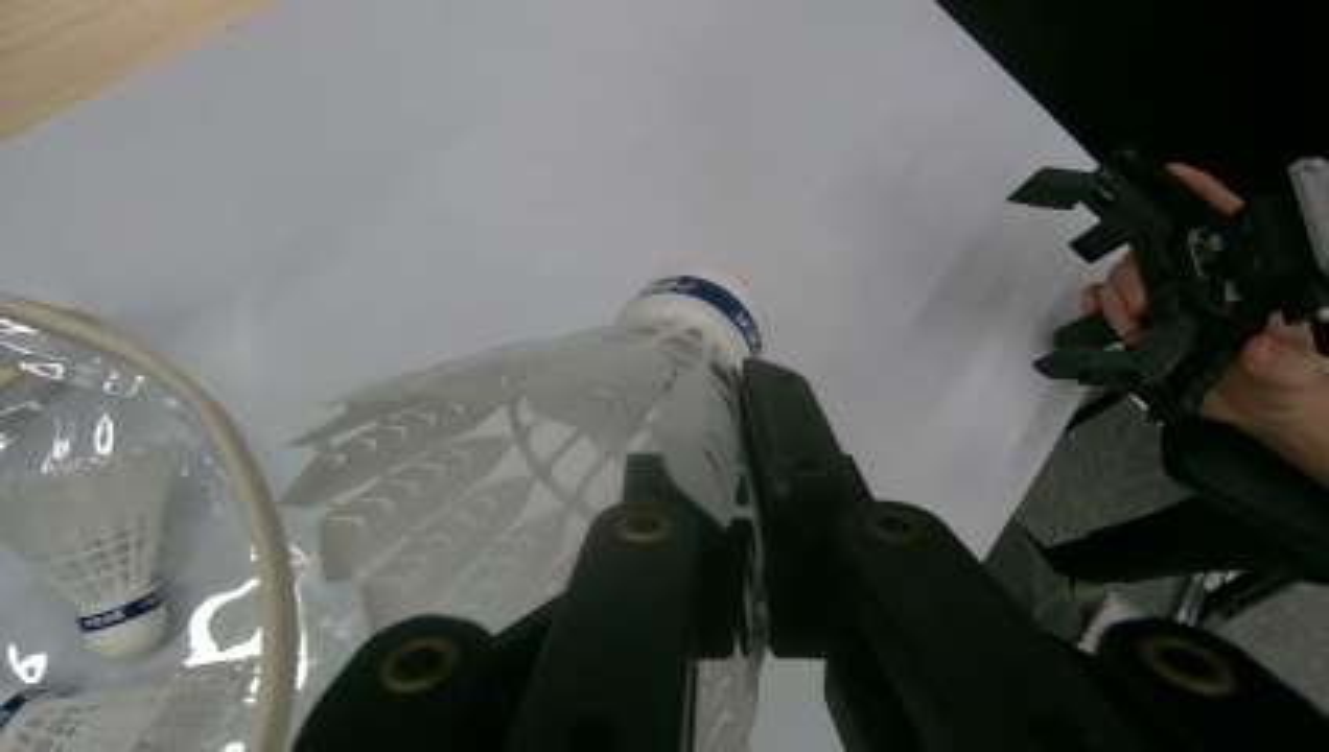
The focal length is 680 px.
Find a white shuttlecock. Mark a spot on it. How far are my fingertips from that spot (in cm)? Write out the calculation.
Where the fingertips would meet: at (723, 421), depth: about 11.4 cm
White shuttlecock: at (79, 512), depth: about 26.4 cm
Ahead = object depth - fingertip depth = 26.4 - 11.4 = 15.0 cm
Right of the fingertips: about -23.9 cm
Down from the fingertips: about 4.6 cm
Total distance = sqrt(ahead^2 + right^2 + down^2) = sqrt(15.0^2 + (-23.9)^2 + 4.6^2) = 28.6 cm
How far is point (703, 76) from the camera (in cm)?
42.7
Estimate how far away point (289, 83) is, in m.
0.350
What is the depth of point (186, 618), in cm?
28.4
